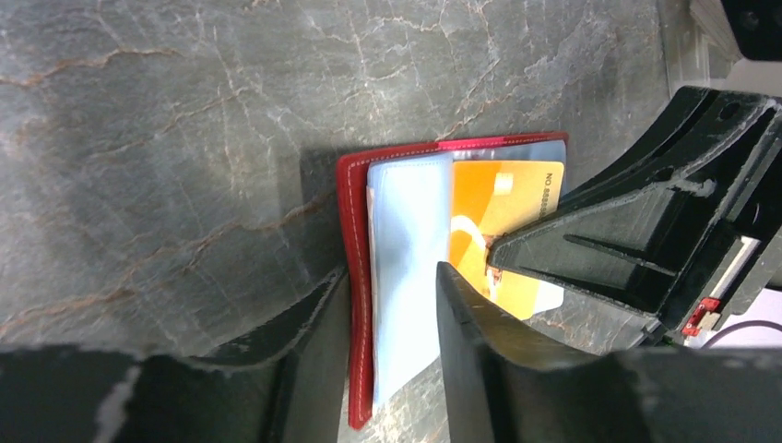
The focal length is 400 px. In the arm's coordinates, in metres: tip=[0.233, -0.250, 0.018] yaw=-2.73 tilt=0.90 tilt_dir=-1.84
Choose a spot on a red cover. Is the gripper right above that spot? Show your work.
Red cover: pixel (354, 161)
Where the gripper would land: (390, 271)
Gap right in the picture ≈ -0.013 m
Gap up in the picture ≈ 0.042 m
Picture right, in the arm's axes = (cos(yaw), sin(yaw)) = (cos(-2.73), sin(-2.73)) = (-0.916, -0.400)
Picture up, in the arm's axes = (-sin(yaw), cos(yaw)) = (0.400, -0.916)
Move = gap right × picture right + gap up × picture up = -0.013 × (-0.916, -0.400) + 0.042 × (0.400, -0.916) = (0.029, -0.033) m
Target = tip + move = (0.233, -0.250) + (0.029, -0.033) = (0.262, -0.283) m
Distance to move = √(0.029² + (-0.033)²) = 0.044 m
Lined up (within 0.02 m)? 0.044 ≥ 0.02, so no
